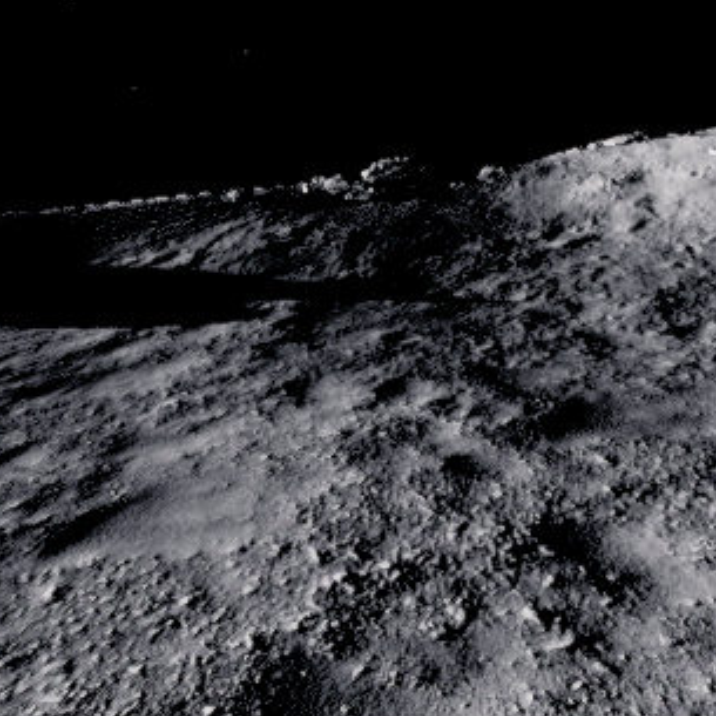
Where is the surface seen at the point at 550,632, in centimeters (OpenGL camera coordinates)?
(87, -127, -415)

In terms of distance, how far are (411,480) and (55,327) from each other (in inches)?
339

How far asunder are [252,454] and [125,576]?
82.7 inches

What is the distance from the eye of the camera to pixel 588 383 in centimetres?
841

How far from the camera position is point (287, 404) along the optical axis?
8.12 m

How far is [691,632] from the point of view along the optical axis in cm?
415

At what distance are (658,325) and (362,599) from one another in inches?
297

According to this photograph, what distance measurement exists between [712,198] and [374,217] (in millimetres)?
7064

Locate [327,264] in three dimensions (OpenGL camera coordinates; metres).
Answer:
(-0.70, 2.00, -15.68)

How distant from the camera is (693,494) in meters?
5.70

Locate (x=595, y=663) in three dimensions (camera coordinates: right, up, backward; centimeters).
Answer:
(100, -131, -392)

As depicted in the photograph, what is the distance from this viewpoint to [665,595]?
447 centimetres

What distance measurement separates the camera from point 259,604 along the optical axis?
443 cm

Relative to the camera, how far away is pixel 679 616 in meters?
4.28

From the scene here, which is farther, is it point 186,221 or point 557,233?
point 186,221

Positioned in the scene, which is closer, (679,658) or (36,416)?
(679,658)

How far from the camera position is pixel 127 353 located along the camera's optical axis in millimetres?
10460

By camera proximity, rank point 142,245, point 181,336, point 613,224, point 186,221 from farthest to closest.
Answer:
point 186,221 > point 142,245 > point 613,224 > point 181,336

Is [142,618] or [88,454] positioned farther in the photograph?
[88,454]

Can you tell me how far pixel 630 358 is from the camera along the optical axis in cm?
936

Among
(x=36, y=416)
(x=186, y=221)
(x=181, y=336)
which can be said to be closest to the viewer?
(x=36, y=416)

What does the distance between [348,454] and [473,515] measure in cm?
146

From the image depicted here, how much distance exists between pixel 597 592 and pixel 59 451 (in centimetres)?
470
